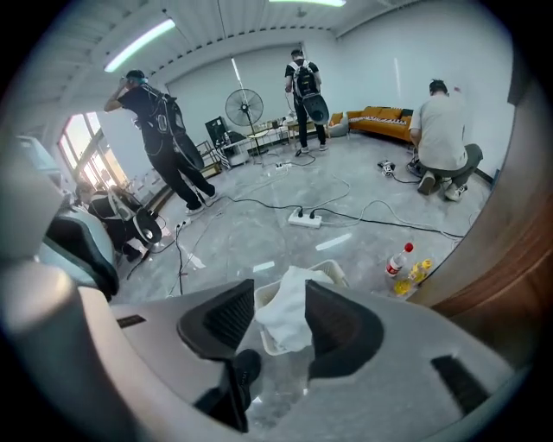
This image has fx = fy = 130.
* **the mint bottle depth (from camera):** Mint bottle not visible
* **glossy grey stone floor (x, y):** (346, 199)
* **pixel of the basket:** (333, 268)
